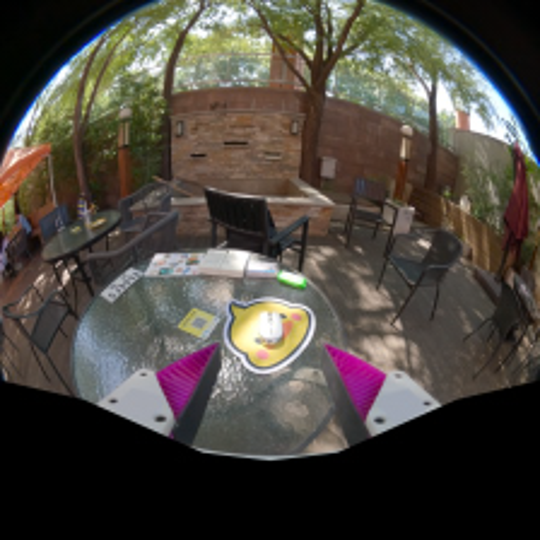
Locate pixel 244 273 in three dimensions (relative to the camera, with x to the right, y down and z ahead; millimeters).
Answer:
(-85, 14, 699)

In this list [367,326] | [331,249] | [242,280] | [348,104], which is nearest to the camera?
[242,280]

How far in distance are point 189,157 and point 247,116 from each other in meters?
1.389

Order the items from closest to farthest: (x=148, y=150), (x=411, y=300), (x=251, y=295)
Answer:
(x=251, y=295) < (x=411, y=300) < (x=148, y=150)

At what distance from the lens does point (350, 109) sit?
3.363 metres

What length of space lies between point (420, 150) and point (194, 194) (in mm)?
5729

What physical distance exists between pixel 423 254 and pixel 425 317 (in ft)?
5.371

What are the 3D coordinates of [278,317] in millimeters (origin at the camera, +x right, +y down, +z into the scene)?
(21, 125, 545)

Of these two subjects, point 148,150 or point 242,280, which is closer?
point 242,280

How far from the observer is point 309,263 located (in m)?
2.230

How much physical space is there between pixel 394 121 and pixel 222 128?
4.068m

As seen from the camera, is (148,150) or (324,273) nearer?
(324,273)

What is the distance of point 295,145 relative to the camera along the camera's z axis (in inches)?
144.76

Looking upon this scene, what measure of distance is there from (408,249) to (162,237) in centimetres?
325.4

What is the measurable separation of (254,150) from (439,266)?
3.732 m

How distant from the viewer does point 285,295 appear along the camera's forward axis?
62.2 centimetres

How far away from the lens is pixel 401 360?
119.0 centimetres

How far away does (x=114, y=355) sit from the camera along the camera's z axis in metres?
0.377

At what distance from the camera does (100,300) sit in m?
0.518

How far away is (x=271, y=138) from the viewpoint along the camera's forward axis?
11.643 ft

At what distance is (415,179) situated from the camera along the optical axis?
4.271 meters

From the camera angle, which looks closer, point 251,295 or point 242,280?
point 251,295

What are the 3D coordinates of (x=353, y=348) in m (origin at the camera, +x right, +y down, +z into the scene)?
(0.576, 0.550, 1.316)
